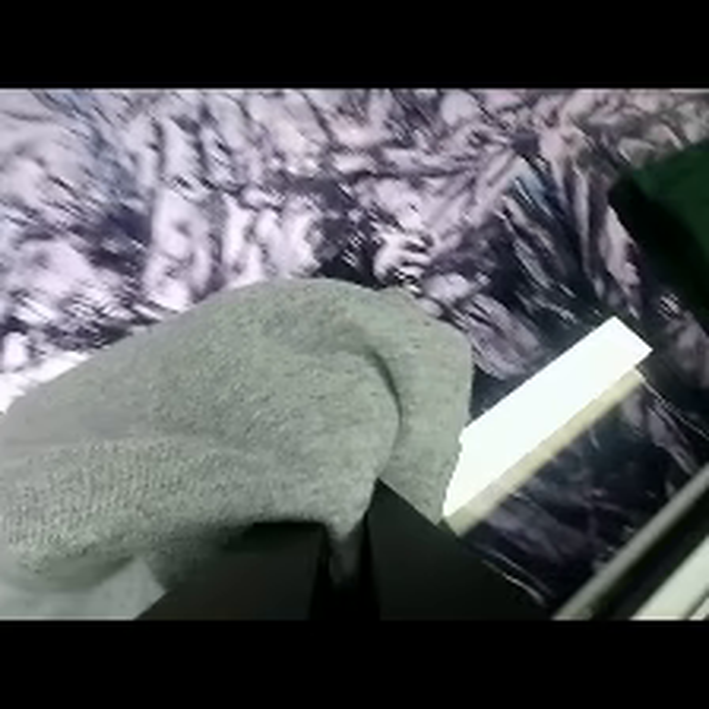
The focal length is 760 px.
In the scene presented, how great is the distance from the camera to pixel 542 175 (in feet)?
2.291

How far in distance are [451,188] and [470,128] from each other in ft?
0.248

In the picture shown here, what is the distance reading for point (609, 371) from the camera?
63.1 centimetres

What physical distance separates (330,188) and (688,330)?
342 millimetres

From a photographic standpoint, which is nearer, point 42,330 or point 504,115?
point 42,330

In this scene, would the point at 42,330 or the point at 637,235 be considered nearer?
the point at 42,330

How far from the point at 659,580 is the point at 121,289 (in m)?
0.440

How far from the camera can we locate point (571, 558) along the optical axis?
1.807ft

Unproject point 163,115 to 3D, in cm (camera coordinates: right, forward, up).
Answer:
(-13.6, 61.0, 20.3)

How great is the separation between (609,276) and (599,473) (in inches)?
7.43

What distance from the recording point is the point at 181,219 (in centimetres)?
57.6

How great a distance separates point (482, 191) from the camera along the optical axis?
673 mm

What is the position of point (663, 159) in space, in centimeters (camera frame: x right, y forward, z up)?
(32.2, 73.9, 20.2)

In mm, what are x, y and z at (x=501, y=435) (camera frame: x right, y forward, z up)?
(130, 583, -52)

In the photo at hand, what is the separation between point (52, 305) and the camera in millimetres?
520

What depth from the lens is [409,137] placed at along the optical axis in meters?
0.674

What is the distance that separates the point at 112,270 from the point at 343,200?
198 millimetres

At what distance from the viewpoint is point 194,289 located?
556 mm

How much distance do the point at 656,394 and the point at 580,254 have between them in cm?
13.9

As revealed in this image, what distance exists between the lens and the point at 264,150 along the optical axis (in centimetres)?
62.4
